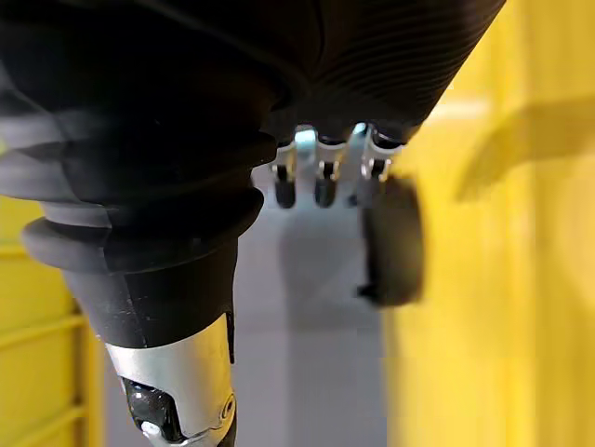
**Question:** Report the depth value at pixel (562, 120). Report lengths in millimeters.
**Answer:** 180

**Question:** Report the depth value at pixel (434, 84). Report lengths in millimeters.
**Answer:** 78

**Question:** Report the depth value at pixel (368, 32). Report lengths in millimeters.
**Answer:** 61

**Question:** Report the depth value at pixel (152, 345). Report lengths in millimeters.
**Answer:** 79

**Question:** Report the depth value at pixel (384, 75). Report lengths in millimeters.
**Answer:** 76

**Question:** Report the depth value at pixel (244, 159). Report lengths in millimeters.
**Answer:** 63

